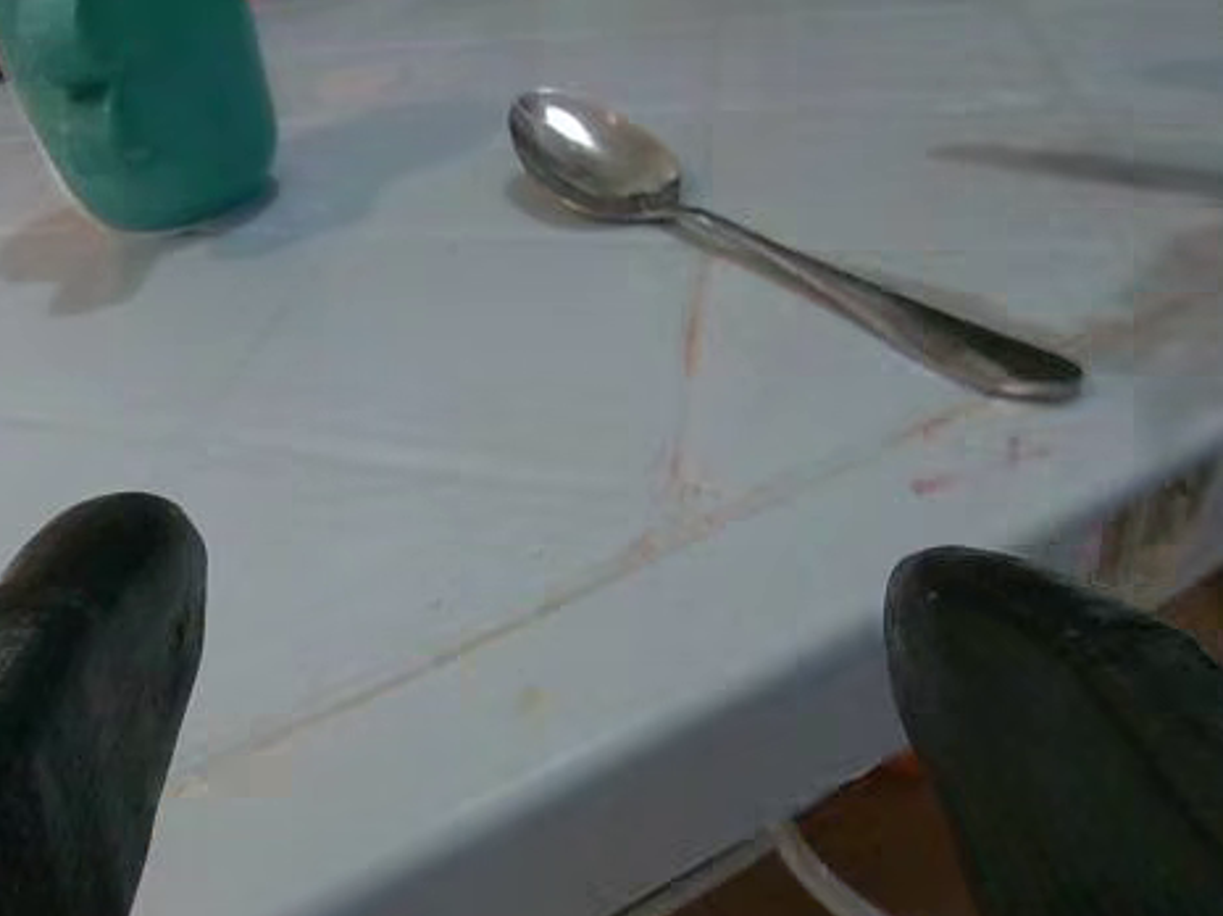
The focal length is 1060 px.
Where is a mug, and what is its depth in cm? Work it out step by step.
Location: (135, 46)
Edges: (13, 92), (256, 34)
Span in the image = √((256 - 13)² + (92 - 34)²) = 250 px
Physical span ≈ 7.7 cm
Depth = focal length · physical span / span in the image = 1060 · 7.7 / 250 = 32.6 cm
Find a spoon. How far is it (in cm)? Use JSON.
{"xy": [774, 264], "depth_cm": 26.5}
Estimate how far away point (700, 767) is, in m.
0.165
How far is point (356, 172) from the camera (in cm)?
37.9
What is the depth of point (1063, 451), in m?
0.191
